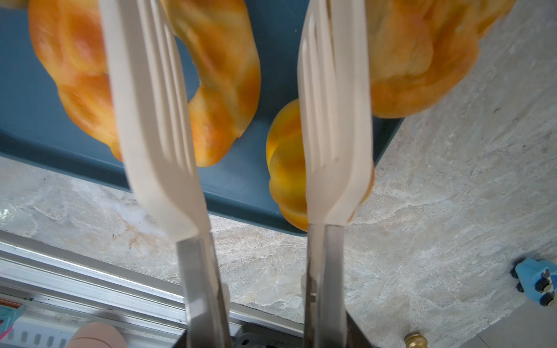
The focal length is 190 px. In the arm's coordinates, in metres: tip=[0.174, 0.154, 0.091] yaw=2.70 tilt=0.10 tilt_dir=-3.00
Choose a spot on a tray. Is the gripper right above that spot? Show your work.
Tray: pixel (43, 140)
Going straight down, the gripper lands at: (258, 215)
Error right in the image ≈ -0.139 m
Error up in the image ≈ 0.059 m
Image right, in the arm's axes = (cos(yaw), sin(yaw)) = (cos(2.70), sin(2.70)) = (-0.904, 0.427)
Image up, in the arm's axes = (-sin(yaw), cos(yaw)) = (-0.427, -0.904)
Move = error right × image right + error up × image up = -0.139 × (-0.904, 0.427) + 0.059 × (-0.427, -0.904) = (0.100, -0.113) m
Goal = tip + move = (0.174, 0.154) + (0.100, -0.113) = (0.274, 0.041) m
Length of the move = √(0.100² + (-0.113)²) = 0.151 m
Lined up (within 0.02 m)? 0.151 ≥ 0.02, so no
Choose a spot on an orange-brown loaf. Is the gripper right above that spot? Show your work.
Orange-brown loaf: pixel (211, 24)
Going straight down, the gripper lands at: (258, 215)
Error right in the image ≈ -0.020 m
Error up in the image ≈ 0.112 m
Image right, in the arm's axes = (cos(yaw), sin(yaw)) = (cos(2.70), sin(2.70)) = (-0.904, 0.427)
Image up, in the arm's axes = (-sin(yaw), cos(yaw)) = (-0.427, -0.904)
Move = error right × image right + error up × image up = -0.020 × (-0.904, 0.427) + 0.112 × (-0.427, -0.904) = (-0.030, -0.110) m
Goal = tip + move = (0.174, 0.154) + (-0.030, -0.110) = (0.144, 0.044) m
Length of the move = √((-0.030)² + (-0.110)²) = 0.114 m
Lined up (within 0.02 m)? 0.114 ≥ 0.02, so no
